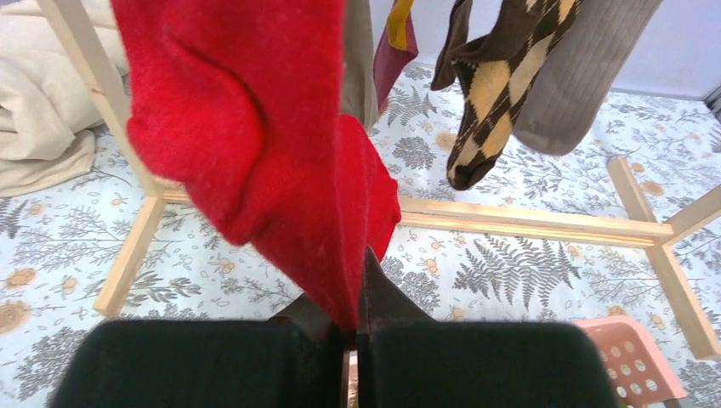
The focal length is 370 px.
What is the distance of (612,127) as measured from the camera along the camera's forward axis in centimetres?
59.5

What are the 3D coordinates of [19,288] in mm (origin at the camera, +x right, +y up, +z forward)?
(-322, -76, 339)

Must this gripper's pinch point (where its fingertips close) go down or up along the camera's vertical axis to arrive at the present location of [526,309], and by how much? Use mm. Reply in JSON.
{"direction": "down", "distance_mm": 90}

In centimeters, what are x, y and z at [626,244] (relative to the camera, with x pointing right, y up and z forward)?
(32.5, -4.5, 44.6)

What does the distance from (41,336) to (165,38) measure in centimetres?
39.0

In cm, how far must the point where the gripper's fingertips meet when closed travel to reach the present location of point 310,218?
9.0

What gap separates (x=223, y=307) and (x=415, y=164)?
293mm

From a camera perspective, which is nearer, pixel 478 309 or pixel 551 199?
pixel 478 309

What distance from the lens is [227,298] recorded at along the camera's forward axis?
1.174 ft

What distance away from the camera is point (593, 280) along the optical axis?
420mm

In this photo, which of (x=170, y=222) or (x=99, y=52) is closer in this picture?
(x=99, y=52)

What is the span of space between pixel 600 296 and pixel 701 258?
6.73 inches

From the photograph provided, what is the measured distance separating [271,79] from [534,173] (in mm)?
522

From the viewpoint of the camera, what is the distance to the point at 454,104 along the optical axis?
0.576 m

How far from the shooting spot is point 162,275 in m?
0.362

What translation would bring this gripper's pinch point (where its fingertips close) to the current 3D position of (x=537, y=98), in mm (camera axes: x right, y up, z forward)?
(137, 103, 129)

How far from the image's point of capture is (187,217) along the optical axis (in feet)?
1.324

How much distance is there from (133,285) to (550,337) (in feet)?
1.333

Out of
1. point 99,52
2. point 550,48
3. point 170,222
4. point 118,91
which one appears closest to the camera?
point 550,48

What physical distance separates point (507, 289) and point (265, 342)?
1.351ft

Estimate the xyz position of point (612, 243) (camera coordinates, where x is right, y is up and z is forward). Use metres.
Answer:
(0.307, -0.044, 0.444)

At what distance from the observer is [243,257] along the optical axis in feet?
1.263

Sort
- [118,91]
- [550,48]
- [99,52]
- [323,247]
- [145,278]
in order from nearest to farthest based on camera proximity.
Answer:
[323,247] < [550,48] < [99,52] < [118,91] < [145,278]

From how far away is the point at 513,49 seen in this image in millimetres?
204

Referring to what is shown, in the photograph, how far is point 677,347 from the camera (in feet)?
1.261

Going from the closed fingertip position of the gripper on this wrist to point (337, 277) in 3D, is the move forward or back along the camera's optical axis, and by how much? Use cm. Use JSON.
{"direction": "back", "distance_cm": 8.3}
